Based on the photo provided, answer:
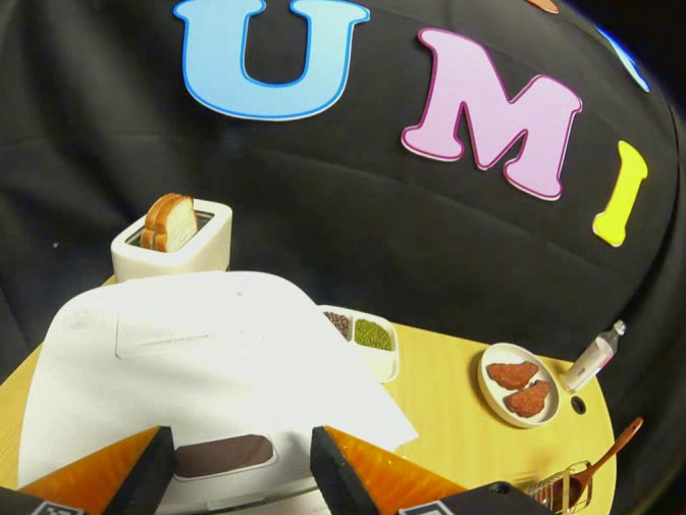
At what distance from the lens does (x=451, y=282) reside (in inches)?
25.59

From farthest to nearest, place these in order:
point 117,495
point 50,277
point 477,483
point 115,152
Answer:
point 50,277, point 115,152, point 477,483, point 117,495

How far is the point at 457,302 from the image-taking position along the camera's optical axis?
672mm

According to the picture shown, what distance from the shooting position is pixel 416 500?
80mm

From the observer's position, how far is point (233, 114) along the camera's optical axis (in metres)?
0.472

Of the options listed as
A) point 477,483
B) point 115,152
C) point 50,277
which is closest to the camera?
point 477,483

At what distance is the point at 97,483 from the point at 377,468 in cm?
10.7

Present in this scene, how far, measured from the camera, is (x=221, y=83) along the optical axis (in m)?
0.442

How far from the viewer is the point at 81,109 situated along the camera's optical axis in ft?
1.319

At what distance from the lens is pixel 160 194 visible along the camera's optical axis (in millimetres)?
525

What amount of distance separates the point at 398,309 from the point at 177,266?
464 millimetres

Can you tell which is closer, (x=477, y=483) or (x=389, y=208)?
(x=477, y=483)

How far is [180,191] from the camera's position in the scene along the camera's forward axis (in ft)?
1.738

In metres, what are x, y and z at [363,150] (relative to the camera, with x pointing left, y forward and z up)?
(-0.045, 0.526, 0.202)

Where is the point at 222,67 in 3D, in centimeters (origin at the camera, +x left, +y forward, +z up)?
(15.9, 42.9, 36.3)

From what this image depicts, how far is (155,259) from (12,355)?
0.708 m

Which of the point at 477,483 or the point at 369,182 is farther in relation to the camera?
the point at 369,182

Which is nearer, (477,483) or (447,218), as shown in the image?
(477,483)

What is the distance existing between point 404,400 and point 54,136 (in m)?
0.826

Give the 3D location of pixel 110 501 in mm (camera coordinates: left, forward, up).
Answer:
(65, 54, -87)

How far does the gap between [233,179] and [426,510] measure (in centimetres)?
56.4

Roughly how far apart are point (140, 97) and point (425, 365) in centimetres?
72.7

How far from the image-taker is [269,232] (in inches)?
23.00
